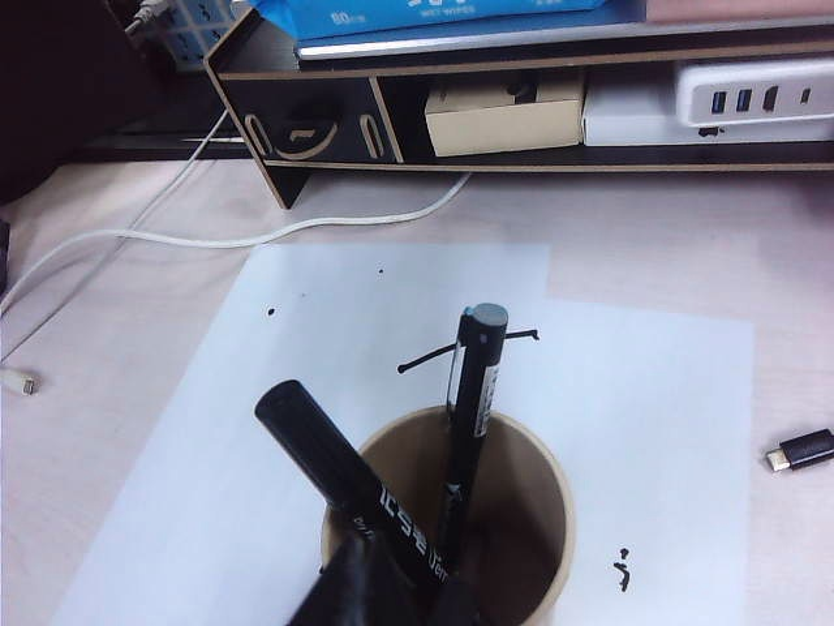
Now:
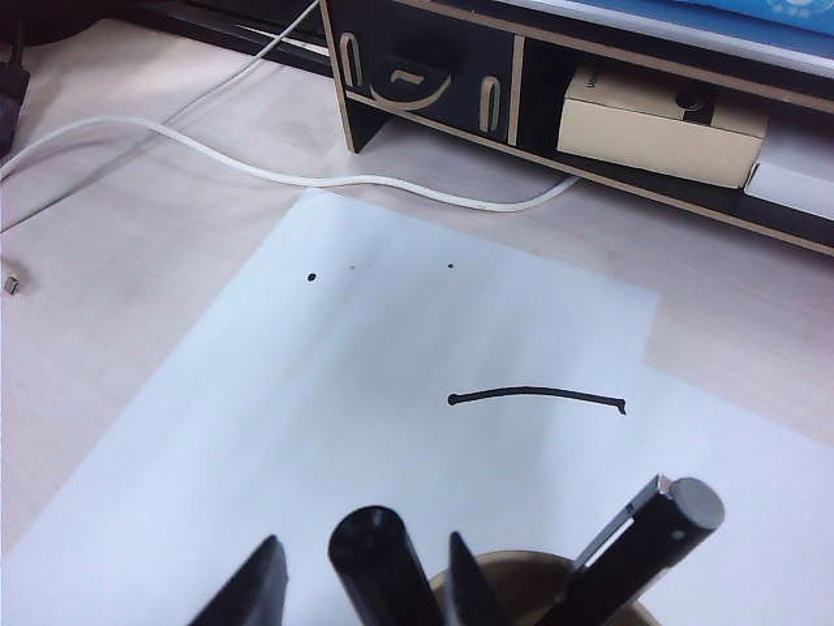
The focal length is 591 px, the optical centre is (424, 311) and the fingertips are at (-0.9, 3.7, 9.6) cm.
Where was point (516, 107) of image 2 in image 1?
[392, 132]
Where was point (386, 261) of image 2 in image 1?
[328, 282]
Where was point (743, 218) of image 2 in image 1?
[590, 164]
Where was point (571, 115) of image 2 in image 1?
[434, 125]
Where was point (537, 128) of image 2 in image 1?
[421, 145]
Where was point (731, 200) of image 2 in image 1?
[579, 153]
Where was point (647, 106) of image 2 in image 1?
[486, 102]
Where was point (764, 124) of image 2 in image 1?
[579, 88]
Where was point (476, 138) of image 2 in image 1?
[371, 166]
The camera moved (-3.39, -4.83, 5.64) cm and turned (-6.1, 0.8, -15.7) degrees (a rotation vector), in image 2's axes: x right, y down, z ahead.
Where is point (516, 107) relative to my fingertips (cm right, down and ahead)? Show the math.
Match in image 1: (392, 132)
Lens distortion: small
Corrected for the turn = (392, 132) rotated by (6.1, -0.8, 15.7) degrees = (443, 58)
Shift in x = 443 - 516 = -73 px
Pixels from centre = 443 - 424 = 19 px
Depth = (focal length * move right - pixels from centre * move ahead) / shift = (591 * (-3.39) - 19 * 5.64) / (-73) = (-2003.49 - 107.16) / (-73) = -2110.65 / (-73) = 28.9 cm
Right of the camera = (x - centre x) * depth / focal length = (516 - 424) * 28.9 / 591 = 4.5 cm
Down from the camera = (y - centre y) * depth / focal length = (107 - 311) * 28.9 / 591 = -10.0 cm
From the fingertips = (right, down, depth) - fingertips = (4.5, -10.0, 28.9) - (-0.9, 3.7, 9.6) = (5.4, -13.7, 19.3) cm
Between the fingers? no
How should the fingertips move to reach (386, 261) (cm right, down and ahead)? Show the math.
Match in image 1: (328, 282)
Lens distortion: small
Corrected for the turn = (328, 282) rotated by (6.1, -0.8, 15.7) degrees = (339, 192)
Shift in y = 192 - 261 = -69 px
Pixels from centre = 192 - 311 = -119 px
Depth = (focal length * move down - pixels from centre * move ahead) / shift = (591 * (-4.83) - (-119) * 5.64) / (-69) = (-2854.53 - (-671.16)) / (-69) = -2183.37 / (-69) = 31.6 cm
Right of the camera = (x - centre x) * depth / focal length = (386 - 424) * 31.6 / 591 = -2.0 cm
Down from the camera = (y - centre y) * depth / focal length = (261 - 311) * 31.6 / 591 = -2.7 cm
From the fingertips = (right, down, depth) - fingertips = (-2.0, -2.7, 31.6) - (-0.9, 3.7, 9.6) = (-1.1, -6.4, 22.0) cm
Between the fingers? no
